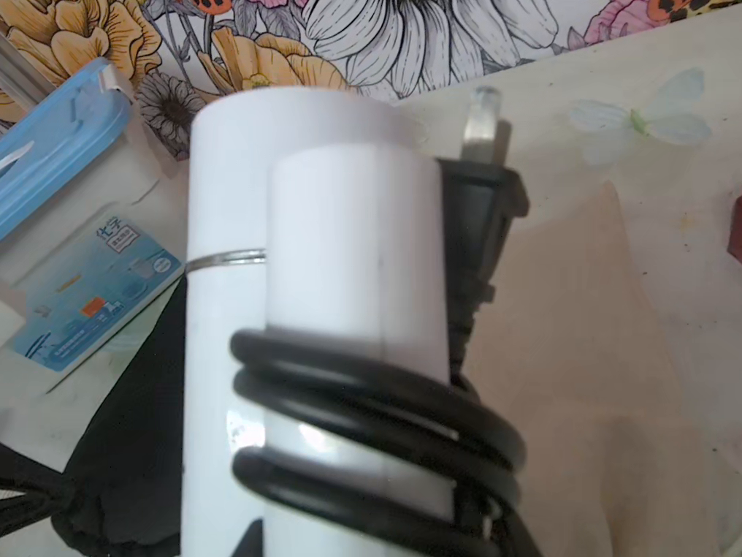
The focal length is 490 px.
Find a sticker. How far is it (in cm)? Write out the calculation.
Pixel: (113, 268)
Edge pixels: (19, 350), (148, 236)
Apparent span = √((148 - 19)² + (350 - 236)²) = 172 px
Actual span ≈ 17.1 cm
Distance = focal length × actual span / apparent span = 490 × 17.1 / 172 = 48.7 cm
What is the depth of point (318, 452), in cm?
7.4
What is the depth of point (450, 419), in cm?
7.6
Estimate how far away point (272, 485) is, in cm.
7.3
